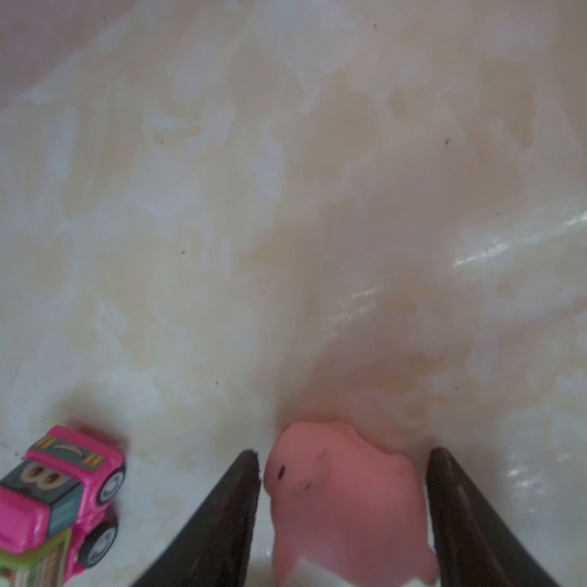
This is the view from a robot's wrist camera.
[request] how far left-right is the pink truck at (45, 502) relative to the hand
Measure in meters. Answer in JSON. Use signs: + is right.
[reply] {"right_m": -0.089}
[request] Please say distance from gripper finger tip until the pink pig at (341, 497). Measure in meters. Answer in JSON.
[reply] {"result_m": 0.017}
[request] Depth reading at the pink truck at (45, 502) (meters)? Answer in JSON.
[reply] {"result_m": 0.100}
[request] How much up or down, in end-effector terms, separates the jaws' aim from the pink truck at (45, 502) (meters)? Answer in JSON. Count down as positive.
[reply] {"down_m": 0.014}
